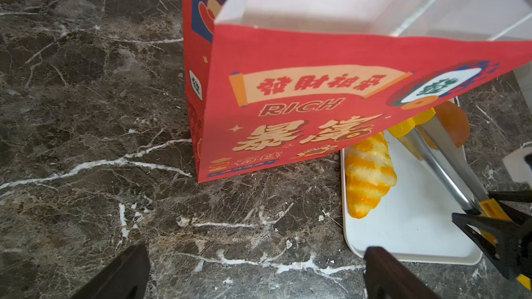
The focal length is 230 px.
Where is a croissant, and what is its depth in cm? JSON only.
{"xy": [371, 178], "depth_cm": 33.0}
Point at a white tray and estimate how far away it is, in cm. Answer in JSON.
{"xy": [410, 225], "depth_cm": 38.0}
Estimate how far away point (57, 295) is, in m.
0.248
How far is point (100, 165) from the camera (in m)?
0.292
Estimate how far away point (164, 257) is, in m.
0.282
